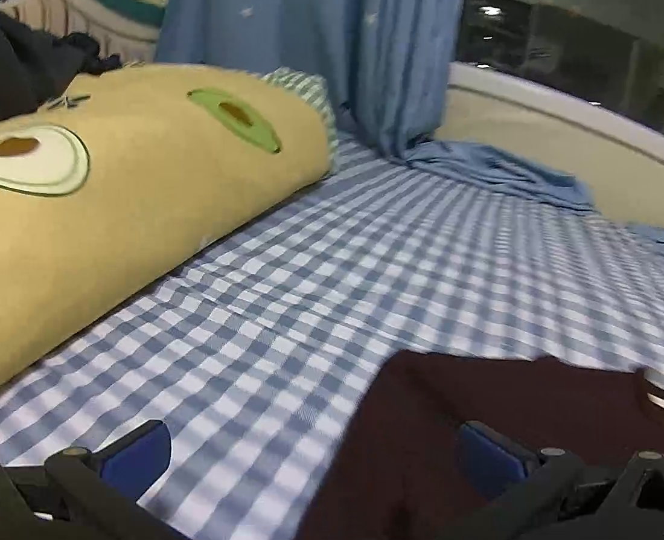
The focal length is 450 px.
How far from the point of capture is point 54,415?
0.718ft

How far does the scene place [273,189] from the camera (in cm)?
56.7

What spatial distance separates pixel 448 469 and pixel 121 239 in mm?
281

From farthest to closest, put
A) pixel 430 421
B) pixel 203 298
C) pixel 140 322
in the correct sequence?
pixel 203 298
pixel 140 322
pixel 430 421

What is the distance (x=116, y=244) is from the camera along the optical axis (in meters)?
0.312

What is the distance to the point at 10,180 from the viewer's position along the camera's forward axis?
25.2cm

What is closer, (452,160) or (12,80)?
(12,80)

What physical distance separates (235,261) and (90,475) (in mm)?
381

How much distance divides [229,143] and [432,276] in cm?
27.7

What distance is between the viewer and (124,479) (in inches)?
3.81

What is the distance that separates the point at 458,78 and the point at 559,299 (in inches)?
35.91

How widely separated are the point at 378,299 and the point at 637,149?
1168mm

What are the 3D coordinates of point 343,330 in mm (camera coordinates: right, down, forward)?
(10, 50, 367)

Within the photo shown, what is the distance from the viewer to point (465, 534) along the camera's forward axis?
0.062 meters

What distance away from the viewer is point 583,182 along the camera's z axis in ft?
3.848

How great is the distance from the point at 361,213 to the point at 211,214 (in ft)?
0.940

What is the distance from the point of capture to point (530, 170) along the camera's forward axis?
3.747ft

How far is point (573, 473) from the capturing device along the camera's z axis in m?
0.080

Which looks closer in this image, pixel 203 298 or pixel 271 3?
pixel 203 298

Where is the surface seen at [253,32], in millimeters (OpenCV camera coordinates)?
(-237, -758, 1262)

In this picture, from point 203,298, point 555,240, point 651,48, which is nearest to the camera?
point 203,298

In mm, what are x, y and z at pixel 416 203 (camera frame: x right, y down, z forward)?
(152, -120, 791)

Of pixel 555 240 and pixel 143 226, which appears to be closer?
pixel 143 226
